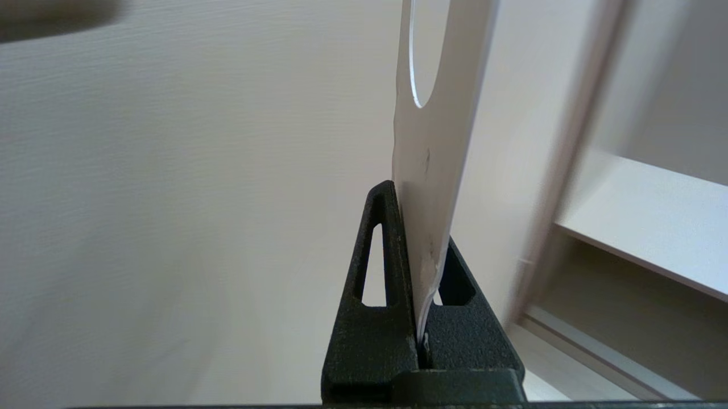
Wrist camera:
How much distance separates the camera from the surface at x=617, y=388? I need it in meters.
Approx. 1.020 meters.
The surface at x=40, y=286 is how far from the camera? I need it in meters.
Approx. 0.157 meters.
Distance of the surface at x=594, y=362 from the lens? I need it in meters.
Approx. 1.055 meters.
Using depth, how far is the surface at x=40, y=286 from the surface at x=594, y=362? I need it in meters.
Approx. 1.274 meters.
closer to camera: the surface at x=528, y=266 or the surface at x=284, y=241?
The surface at x=284, y=241.
Tell me the distance between the camera and the surface at x=34, y=237. I need it in meters.
Approx. 0.149 meters.
Measure how far the surface at x=34, y=237 and the surface at x=528, y=266 are from each other. I need it in meters.
Approx. 1.021 meters.
